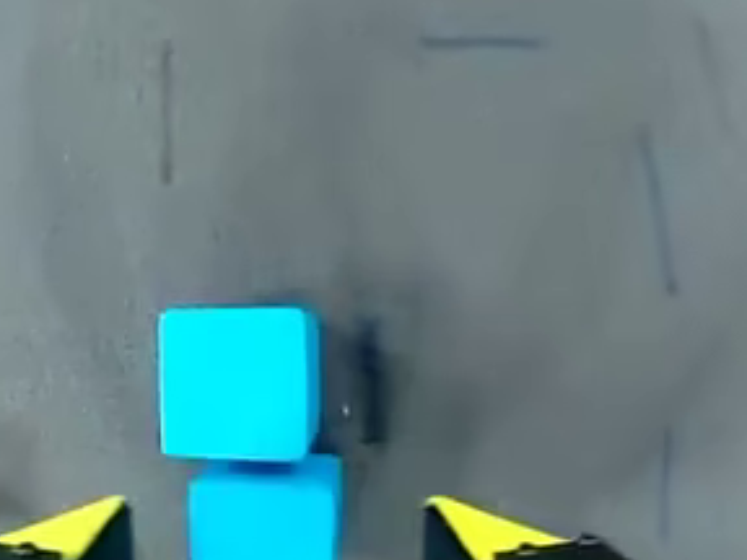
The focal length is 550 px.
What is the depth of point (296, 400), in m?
0.103
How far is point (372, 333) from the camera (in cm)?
13.1
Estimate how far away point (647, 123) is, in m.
0.120
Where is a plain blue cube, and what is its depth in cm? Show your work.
Pixel: (237, 366)
Edge pixels: (159, 383), (317, 383)
Span in pixels = 317 - 159 = 158 px
Actual span ≈ 3.1 cm
Distance from the camera = focal length × actual span / span in pixels = 550 × 3.1 / 158 = 10.8 cm
